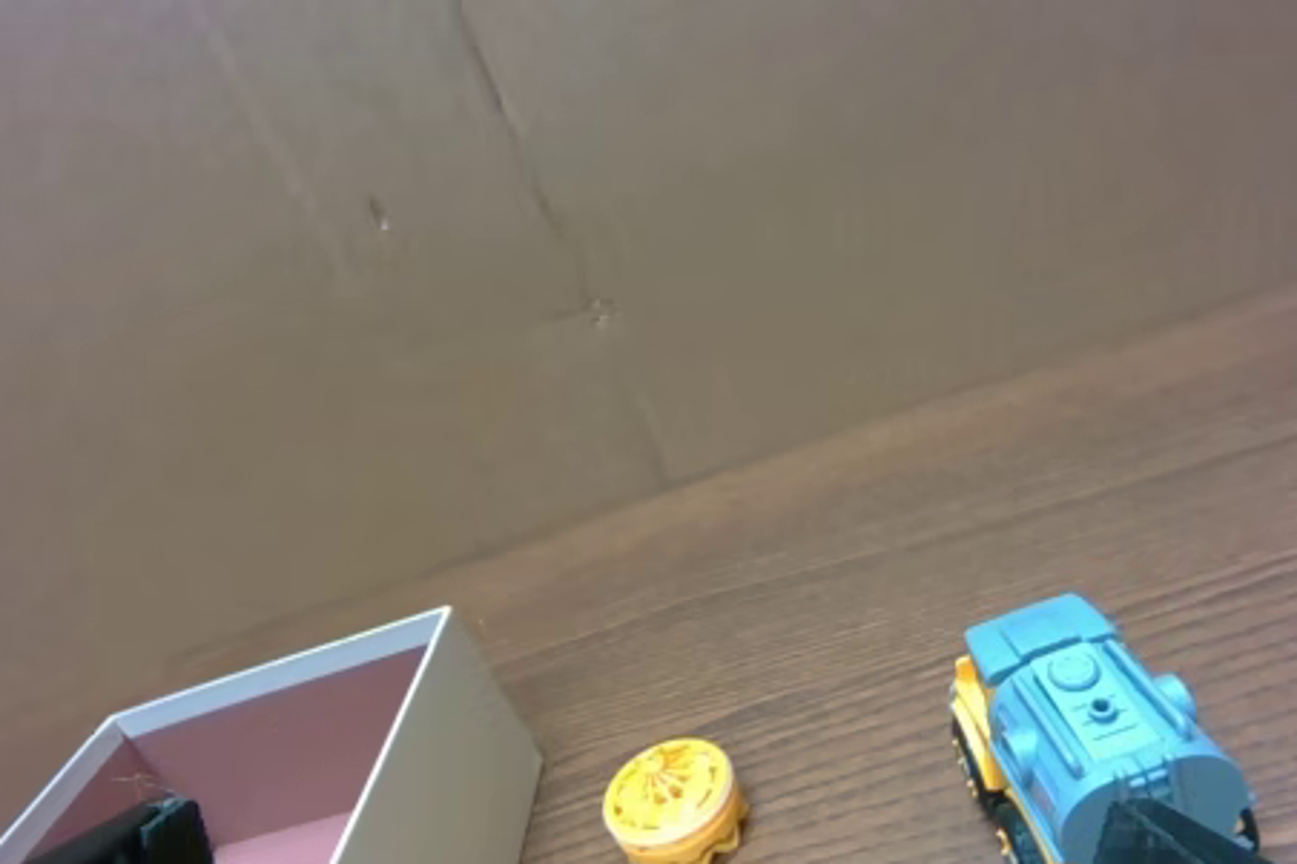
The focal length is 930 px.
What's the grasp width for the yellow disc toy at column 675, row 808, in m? Probably around 0.049 m.
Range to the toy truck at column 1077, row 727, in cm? Looks like 23.8 cm.
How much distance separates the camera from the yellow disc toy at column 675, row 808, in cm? 34.0 cm from the camera.
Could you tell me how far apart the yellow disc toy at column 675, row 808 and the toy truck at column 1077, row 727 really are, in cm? Roughly 15.1 cm in a straight line.
